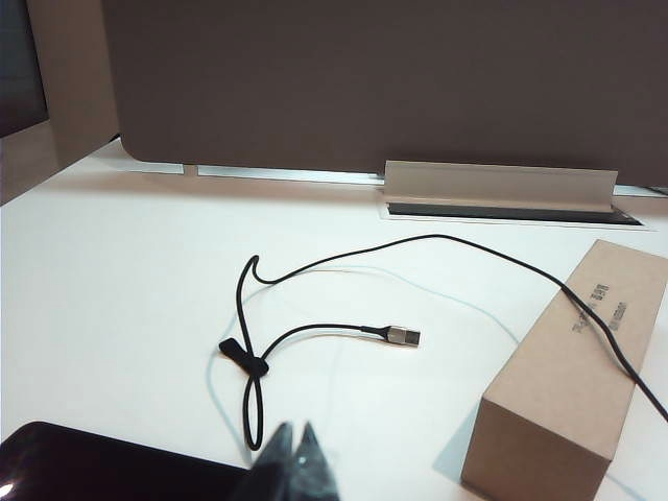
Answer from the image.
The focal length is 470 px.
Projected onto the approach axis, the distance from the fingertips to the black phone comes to 114 mm.
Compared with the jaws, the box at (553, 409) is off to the right.
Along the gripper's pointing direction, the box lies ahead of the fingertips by 118 mm.
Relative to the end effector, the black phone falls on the left.
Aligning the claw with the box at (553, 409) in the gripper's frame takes 120 mm to the right and 117 mm down.
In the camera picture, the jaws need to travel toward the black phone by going down.
